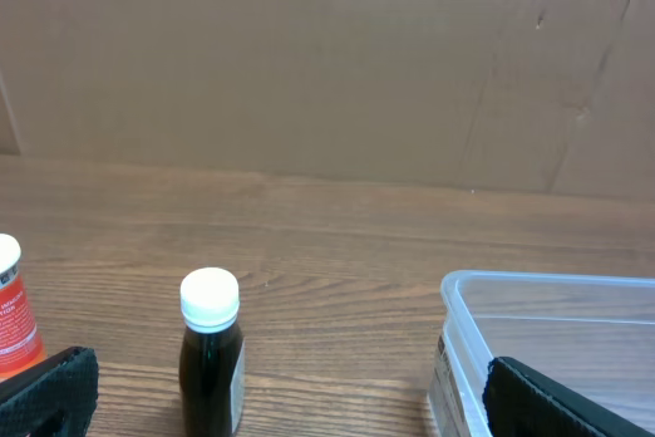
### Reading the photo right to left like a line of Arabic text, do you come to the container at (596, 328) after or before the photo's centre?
before

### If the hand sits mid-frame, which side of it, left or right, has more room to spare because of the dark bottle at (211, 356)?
right

